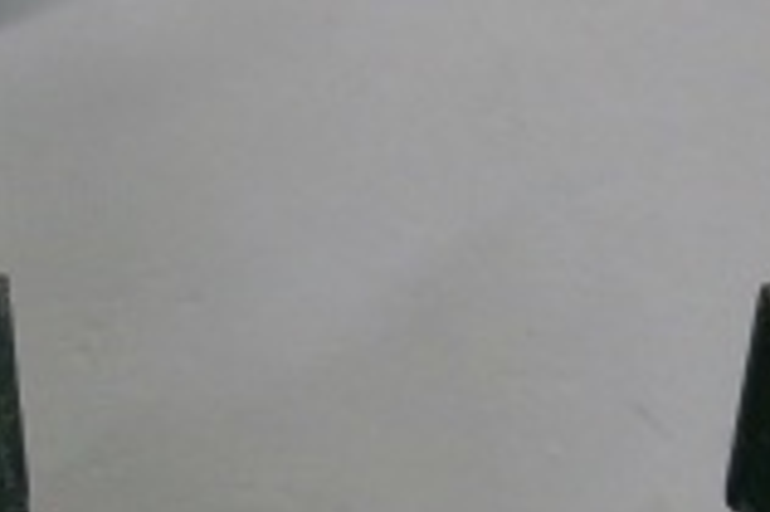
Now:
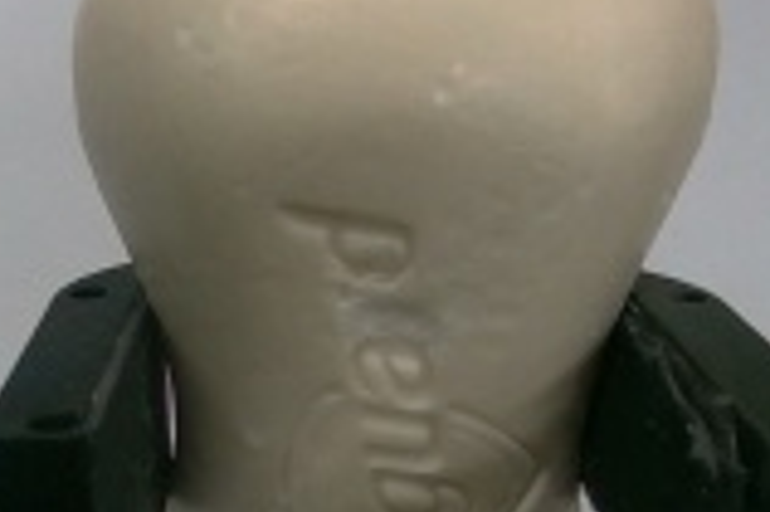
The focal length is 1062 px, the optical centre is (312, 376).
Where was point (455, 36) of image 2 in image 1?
out of view
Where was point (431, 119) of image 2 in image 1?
out of view
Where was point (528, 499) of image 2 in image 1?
moved
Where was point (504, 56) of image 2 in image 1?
out of view
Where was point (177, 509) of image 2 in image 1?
moved
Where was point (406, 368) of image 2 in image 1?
out of view
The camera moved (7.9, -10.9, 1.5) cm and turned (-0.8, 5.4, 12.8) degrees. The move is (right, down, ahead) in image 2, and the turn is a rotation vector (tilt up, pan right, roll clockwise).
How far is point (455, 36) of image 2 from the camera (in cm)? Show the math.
Match in image 1: out of view, so can't triangulate
Depth by eye: about 7.9 cm
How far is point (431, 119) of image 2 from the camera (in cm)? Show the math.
Match in image 1: out of view, so can't triangulate
Depth by eye: about 8.1 cm
